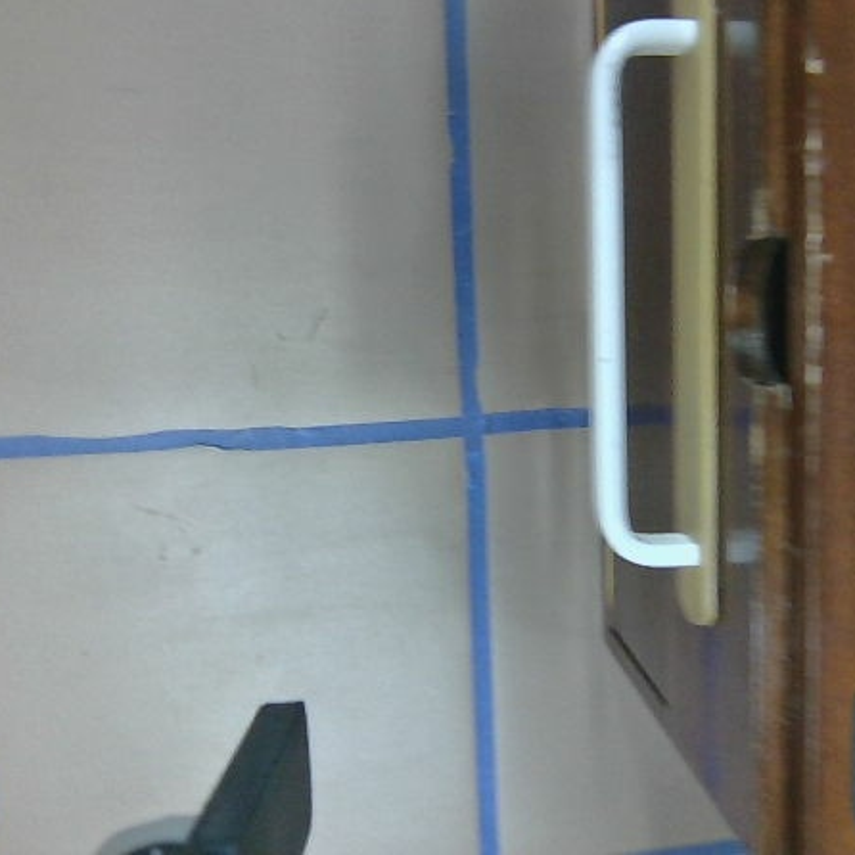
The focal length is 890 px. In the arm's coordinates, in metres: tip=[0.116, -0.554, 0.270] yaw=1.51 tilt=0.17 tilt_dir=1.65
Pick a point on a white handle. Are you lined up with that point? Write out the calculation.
White handle: pixel (656, 35)
Where the gripper would land: (441, 468)
Gap right in the picture: about 0.056 m
Gap up in the picture: about 0.155 m
Picture right, in the arm's axes = (cos(yaw), sin(yaw)) = (cos(1.51), sin(1.51)) = (0.061, 0.998)
Picture up, in the arm's axes = (-sin(yaw), cos(yaw)) = (-0.998, 0.061)
Move = gap right * picture right + gap up * picture up = 0.056 * (0.061, 0.998) + 0.155 * (-0.998, 0.061) = (-0.151, 0.065) m
New position = tip + move = (0.116, -0.554) + (-0.151, 0.065) = (-0.035, -0.489) m
Distance to move = sqrt((-0.151)^2 + 0.065^2) = 0.164 m
Lined up (within 0.02 m)? 0.164 >= 0.02, so no
